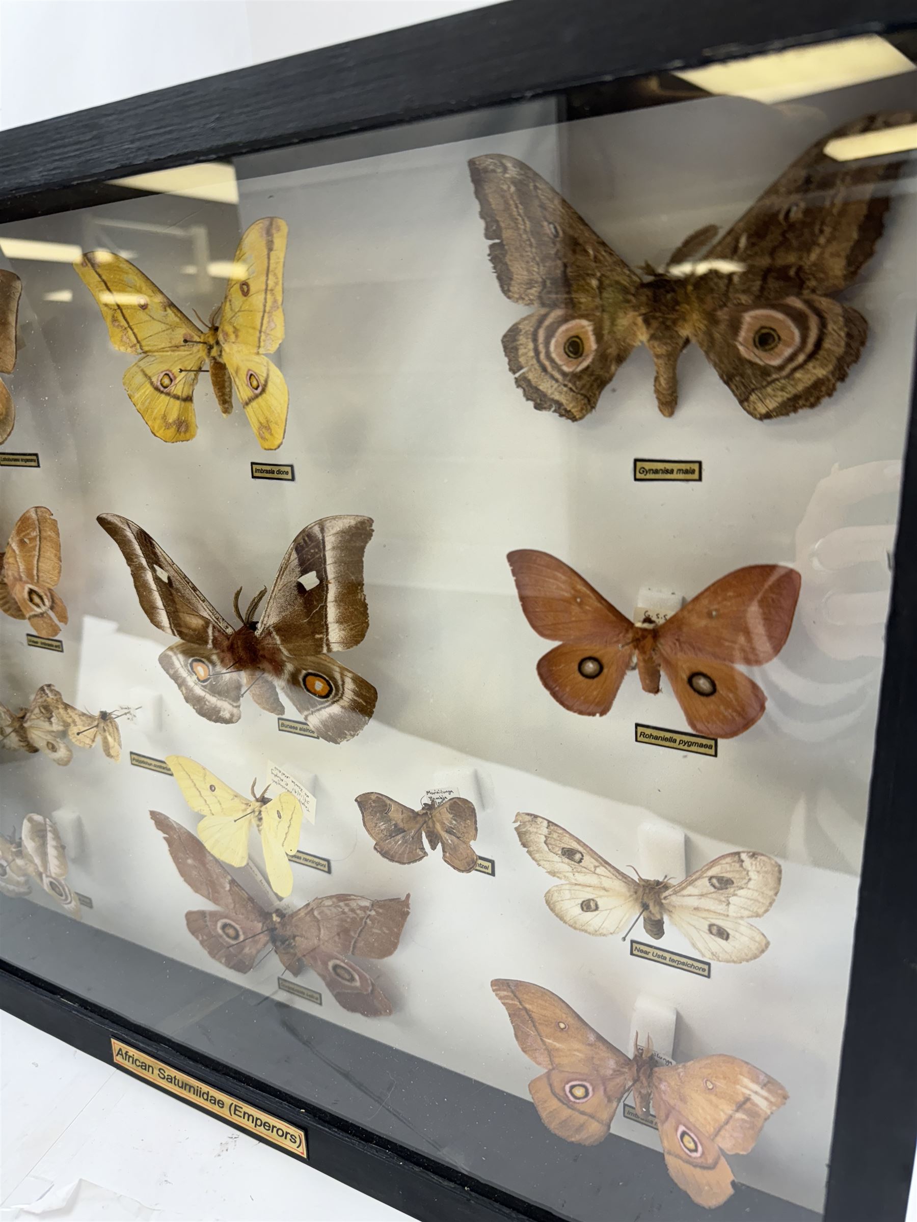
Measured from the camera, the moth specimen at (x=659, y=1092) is 14.2 inches away.
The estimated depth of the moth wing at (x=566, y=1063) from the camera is 14.8 inches.
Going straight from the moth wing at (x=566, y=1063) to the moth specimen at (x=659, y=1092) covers 1.3 inches.
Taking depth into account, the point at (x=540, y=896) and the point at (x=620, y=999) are 1.6 inches apart.
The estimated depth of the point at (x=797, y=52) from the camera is 10.1 inches.
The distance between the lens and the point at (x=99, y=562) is 16.9 inches.
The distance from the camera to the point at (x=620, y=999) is 14.3 inches.
